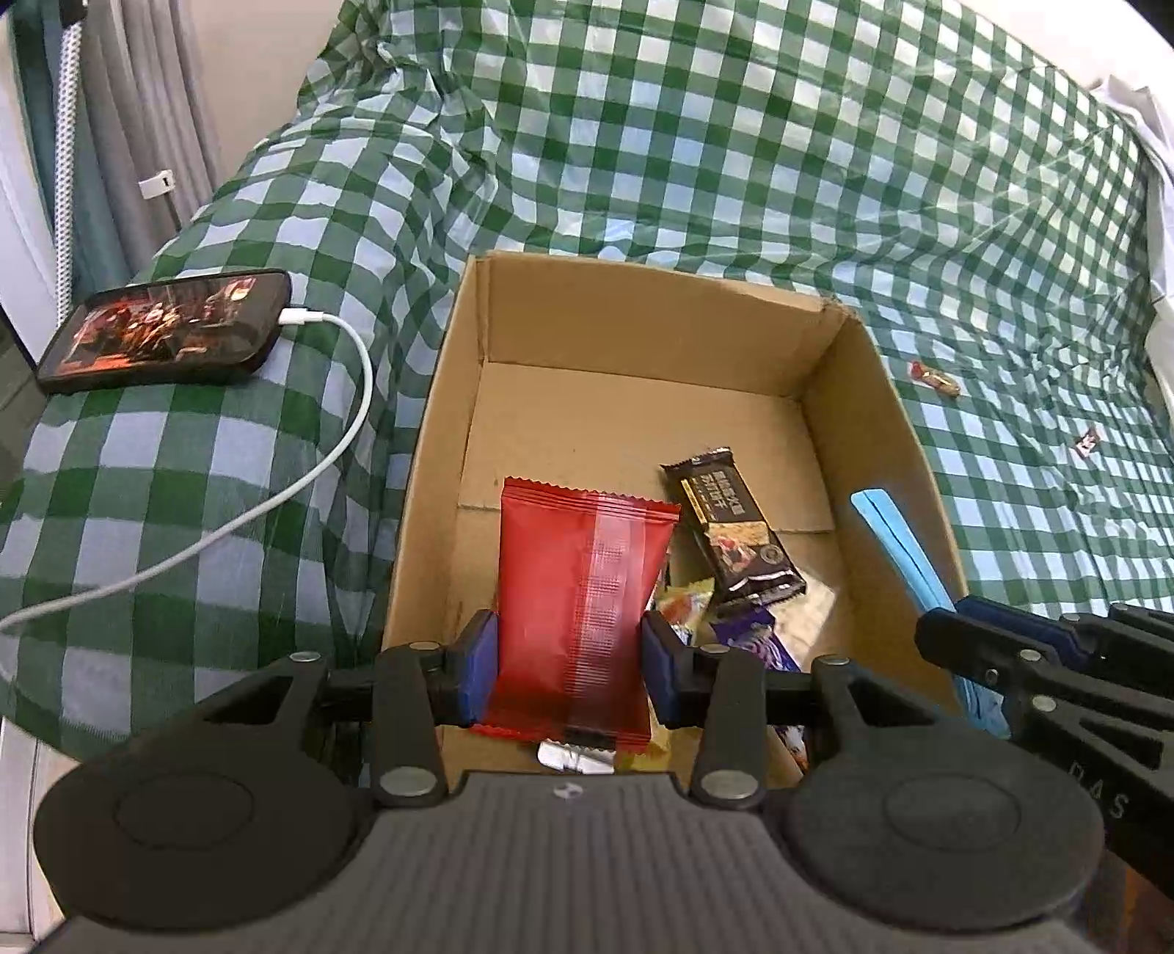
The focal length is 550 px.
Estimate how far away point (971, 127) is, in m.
0.439
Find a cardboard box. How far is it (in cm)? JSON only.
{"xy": [580, 372], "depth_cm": 41.4}
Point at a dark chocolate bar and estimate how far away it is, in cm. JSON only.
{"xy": [748, 558], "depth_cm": 30.0}
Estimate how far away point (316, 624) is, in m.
0.249
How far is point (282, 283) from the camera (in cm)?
24.4
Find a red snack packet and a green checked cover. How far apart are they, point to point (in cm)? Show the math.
Red snack packet: pixel (580, 561), depth ≈ 14.6 cm
Green checked cover: pixel (886, 157), depth ≈ 49.1 cm
Difference across the image ≈ 57.0 cm
Depth difference = 49.1 - 14.6 = 34.5 cm
Total distance = √(difference across the image² + depth difference²) = √(57.0² + 34.5²) = 66.6 cm
